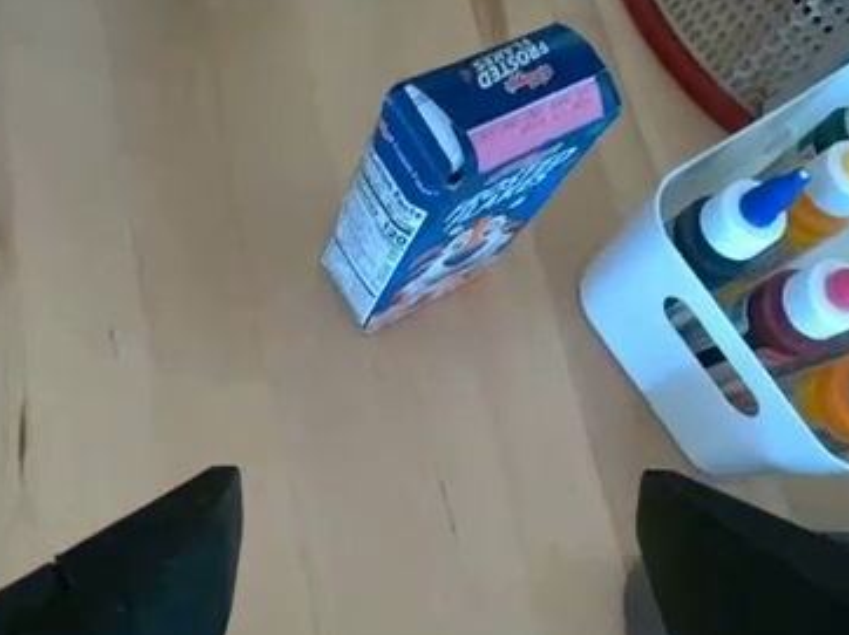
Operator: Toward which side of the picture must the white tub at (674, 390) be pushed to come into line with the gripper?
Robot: left
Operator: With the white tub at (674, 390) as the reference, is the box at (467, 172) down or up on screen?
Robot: up
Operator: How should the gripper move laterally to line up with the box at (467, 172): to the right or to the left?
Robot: right
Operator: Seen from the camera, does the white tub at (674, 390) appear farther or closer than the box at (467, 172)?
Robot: farther
